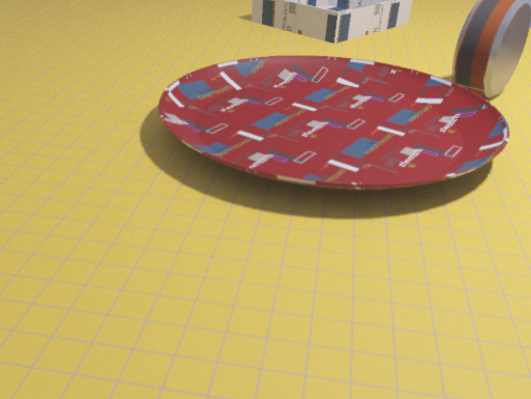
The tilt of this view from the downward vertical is 60 deg.
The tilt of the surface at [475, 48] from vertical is 9 deg.
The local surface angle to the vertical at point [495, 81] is 1 deg.
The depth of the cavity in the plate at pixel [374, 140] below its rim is 0.016 m.
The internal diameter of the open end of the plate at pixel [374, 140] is 0.254 m.
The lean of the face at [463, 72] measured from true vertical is 21 deg.
